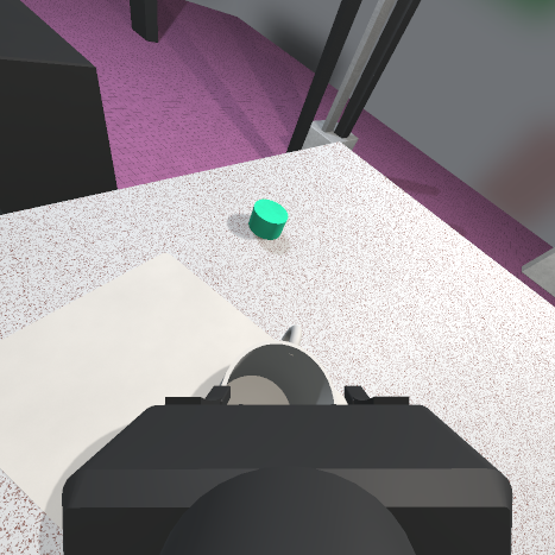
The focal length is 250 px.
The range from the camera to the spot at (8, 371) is 20 cm.
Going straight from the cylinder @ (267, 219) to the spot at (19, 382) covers 30 cm.
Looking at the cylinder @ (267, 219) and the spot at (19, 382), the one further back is the cylinder @ (267, 219).
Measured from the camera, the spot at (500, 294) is 55 cm away.
